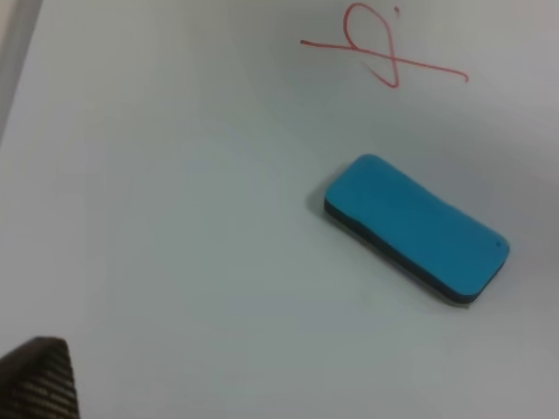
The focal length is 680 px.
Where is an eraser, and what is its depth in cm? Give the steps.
Position in the image: (434, 240)
Opposite edges: (338, 177), (491, 278)
Apparent size = sqrt((491 - 338)**2 + (278 - 177)**2) = 183 px
Physical size ~ 10.7 cm
Distance = focal length * physical size / apparent size = 680 * 10.7 / 183 = 39.8 cm
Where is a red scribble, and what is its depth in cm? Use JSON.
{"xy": [351, 47], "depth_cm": 47.6}
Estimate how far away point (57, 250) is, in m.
0.404
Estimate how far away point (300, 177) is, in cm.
43.2
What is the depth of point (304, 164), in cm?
43.6
